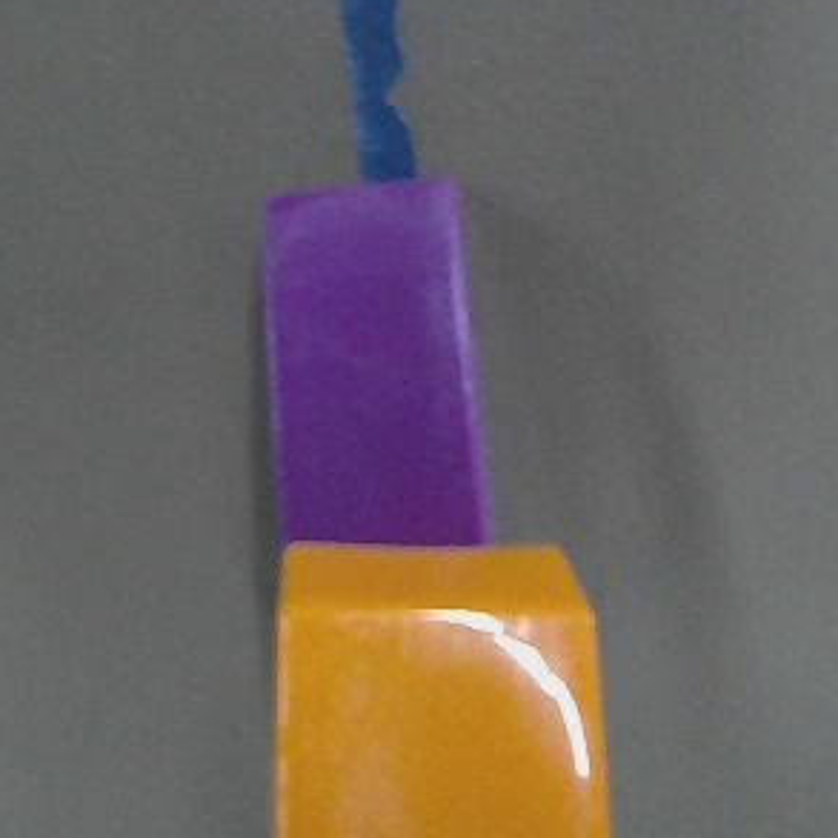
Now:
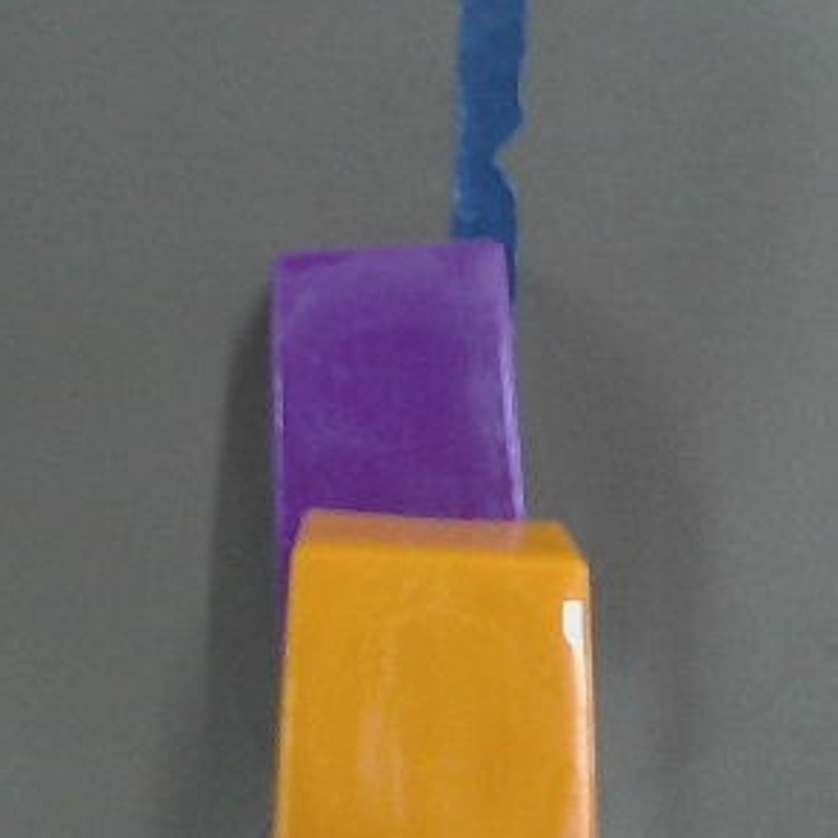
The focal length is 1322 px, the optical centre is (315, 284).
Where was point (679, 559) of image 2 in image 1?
[595, 409]
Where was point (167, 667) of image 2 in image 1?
[188, 562]
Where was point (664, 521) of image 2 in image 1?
[578, 379]
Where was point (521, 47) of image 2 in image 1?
[394, 1]
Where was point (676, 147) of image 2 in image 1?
[536, 62]
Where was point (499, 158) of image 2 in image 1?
[389, 98]
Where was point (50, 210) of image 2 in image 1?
[33, 202]
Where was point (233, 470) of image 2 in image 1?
[214, 392]
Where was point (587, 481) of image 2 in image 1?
[508, 356]
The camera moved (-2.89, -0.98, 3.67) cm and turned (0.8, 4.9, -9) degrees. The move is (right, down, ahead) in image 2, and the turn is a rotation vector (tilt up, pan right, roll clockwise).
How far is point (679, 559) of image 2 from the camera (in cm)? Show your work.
In image 1: (595, 409)
Lens distortion: small
Corrected for the turn = (595, 409) rotated by (-0.8, -4.9, 9) degrees = (455, 459)
Disparity in x = 455 - 679 = -224 px
Pixels from centre = 455 - 315 = 140 px
Depth = (focal length * move right - pixels from centre * move ahead) / disparity = (1322 * (-2.89) - 140 * 3.67) / (-224) = (-3820.58 - 513.8) / (-224) = -4334.38 / (-224) = 19.3 cm
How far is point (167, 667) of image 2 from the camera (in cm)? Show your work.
In image 1: (188, 562)
Lens distortion: small
Corrected for the turn = (188, 562) rotated by (-0.8, -4.9, 9) degrees = (28, 552)
Disparity in x = 28 - 167 = -139 px
Pixels from centre = 28 - 315 = -287 px
Depth = (focal length * move right - pixels from centre * move ahead) / disparity = (1322 * (-2.89) - (-287) * 3.67) / (-139) = (-3820.58 - (-1053.29)) / (-139) = -2767.29 / (-139) = 19.9 cm
